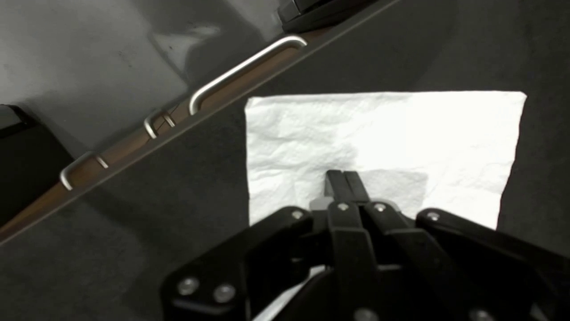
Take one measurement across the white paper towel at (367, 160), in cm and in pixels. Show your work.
Real span: about 14.8 cm
Edge pixels: (246, 160), (514, 160)
Span in pixels = 514 - 246 = 268 px
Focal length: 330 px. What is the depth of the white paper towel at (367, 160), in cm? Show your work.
Depth = focal length * real span / span in pixels = 330 * 14.8 / 268 = 18.2 cm
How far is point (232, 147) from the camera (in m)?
0.16
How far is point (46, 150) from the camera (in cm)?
86.3
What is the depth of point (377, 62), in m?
0.16
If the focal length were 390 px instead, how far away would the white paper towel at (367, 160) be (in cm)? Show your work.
Depth = focal length * real span / span in pixels = 390 * 14.8 / 268 = 21.5 cm
